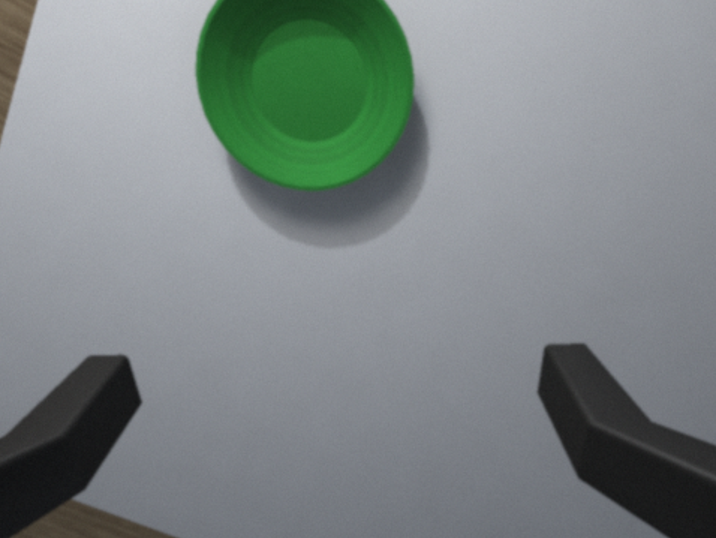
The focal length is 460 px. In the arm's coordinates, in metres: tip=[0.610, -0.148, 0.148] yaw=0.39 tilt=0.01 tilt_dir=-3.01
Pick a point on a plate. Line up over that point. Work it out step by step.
Plate: at (304, 74)
Where the gripper would land: (364, 150)
Offset right in the image ≈ -0.040 m
Offset up in the image ≈ 0.050 m
Image right, in the arm's axes = (cos(yaw), sin(yaw)) = (cos(0.39), sin(0.39)) = (0.925, 0.380)
Image up, in the arm's axes = (-sin(yaw), cos(yaw)) = (-0.380, 0.925)
Move = offset right × image right + offset up × image up = -0.040 × (0.925, 0.380) + 0.050 × (-0.380, 0.925) = (-0.056, 0.031) m
New position = tip + move = (0.610, -0.148) + (-0.056, 0.031) = (0.554, -0.117) m
Length of the move = √((-0.056)² + 0.031²) = 0.064 m
Lined up already (within 0.02 m)? 0.064 ≥ 0.02, so no
